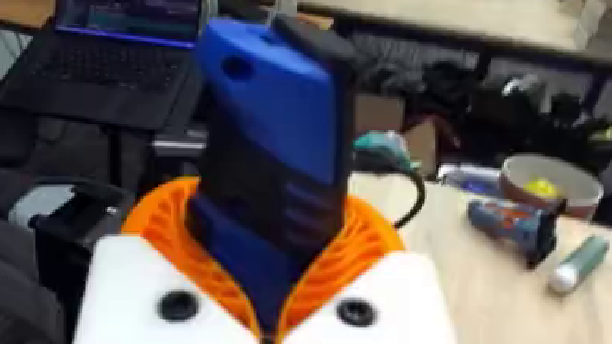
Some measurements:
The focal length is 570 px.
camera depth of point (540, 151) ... 2.46 metres.
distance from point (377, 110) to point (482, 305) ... 0.58 metres.
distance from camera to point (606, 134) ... 2.40 metres.
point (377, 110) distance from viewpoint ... 1.21 metres.
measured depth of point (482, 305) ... 0.70 metres.
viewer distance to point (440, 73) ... 2.71 metres.
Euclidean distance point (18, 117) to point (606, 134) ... 2.18 metres.
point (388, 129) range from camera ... 1.20 metres.
